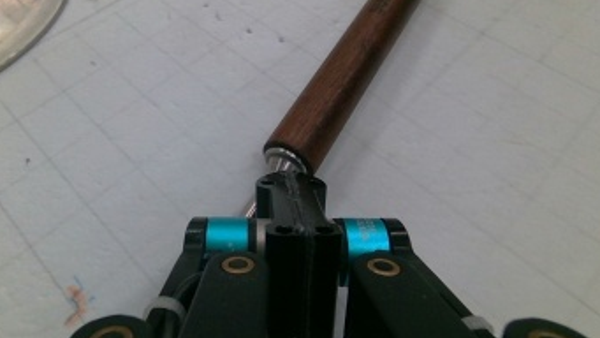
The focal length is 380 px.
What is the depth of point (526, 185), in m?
0.115
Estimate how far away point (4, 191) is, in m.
0.116
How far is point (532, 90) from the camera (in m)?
0.135
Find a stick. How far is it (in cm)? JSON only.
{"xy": [349, 69], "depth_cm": 11.6}
